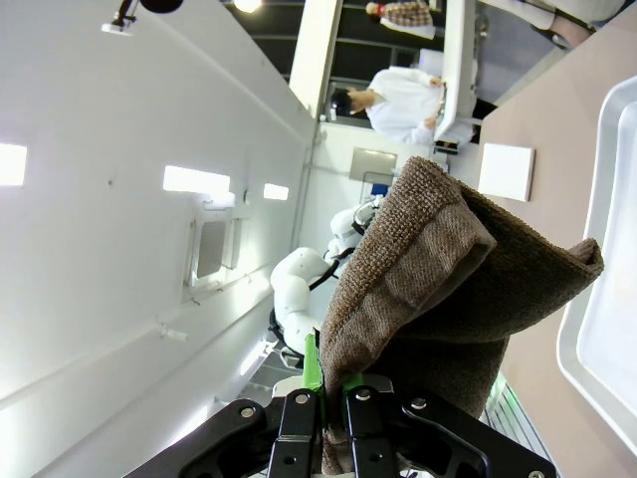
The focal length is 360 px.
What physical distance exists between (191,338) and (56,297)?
1.607 m

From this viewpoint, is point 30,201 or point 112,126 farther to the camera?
point 112,126

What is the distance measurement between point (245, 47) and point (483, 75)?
8.740ft

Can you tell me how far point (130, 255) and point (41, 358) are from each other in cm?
90.5

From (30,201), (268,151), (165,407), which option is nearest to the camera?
(30,201)

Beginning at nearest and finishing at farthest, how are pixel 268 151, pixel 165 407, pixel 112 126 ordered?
pixel 112 126, pixel 165 407, pixel 268 151

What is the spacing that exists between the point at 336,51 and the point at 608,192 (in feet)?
19.238

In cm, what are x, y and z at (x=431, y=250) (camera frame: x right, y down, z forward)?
(3.2, 0.1, 9.9)

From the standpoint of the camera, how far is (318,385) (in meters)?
0.115

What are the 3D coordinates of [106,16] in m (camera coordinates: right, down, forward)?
(-1.150, -1.245, 1.450)

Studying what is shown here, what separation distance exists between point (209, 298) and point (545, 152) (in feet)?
10.260

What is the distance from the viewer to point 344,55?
5317 millimetres

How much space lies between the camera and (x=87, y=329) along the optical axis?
182.3cm

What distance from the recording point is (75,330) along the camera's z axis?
1.724 meters

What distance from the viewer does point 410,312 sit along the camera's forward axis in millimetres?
103

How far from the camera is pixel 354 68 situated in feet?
17.472

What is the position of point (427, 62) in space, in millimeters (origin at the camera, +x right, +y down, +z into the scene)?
(1397, -2344, 4100)

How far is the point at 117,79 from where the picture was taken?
1703 mm

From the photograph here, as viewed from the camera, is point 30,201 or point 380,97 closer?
point 30,201

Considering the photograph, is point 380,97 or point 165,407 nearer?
point 380,97

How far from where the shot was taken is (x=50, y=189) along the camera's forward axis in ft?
4.745

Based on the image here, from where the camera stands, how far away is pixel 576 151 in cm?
44.8

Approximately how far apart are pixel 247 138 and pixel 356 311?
357.8cm
